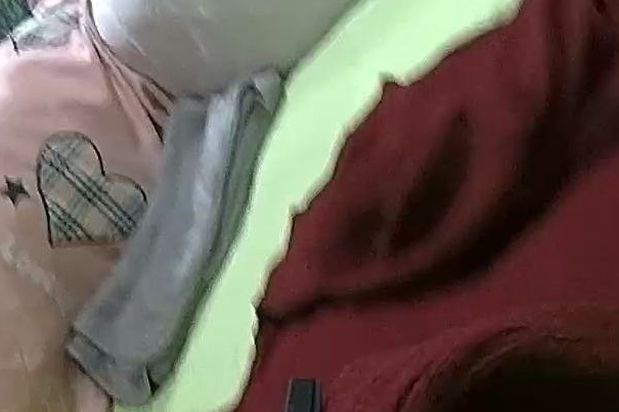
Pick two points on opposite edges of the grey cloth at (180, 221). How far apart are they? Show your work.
Real size ≈ 50.0 cm
Edge pixels: (103, 389), (247, 79)
Apparent size = √((247 − 103)² + (389 − 79)²) = 342 px
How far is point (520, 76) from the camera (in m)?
0.32
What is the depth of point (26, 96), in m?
0.95
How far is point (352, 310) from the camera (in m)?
0.43
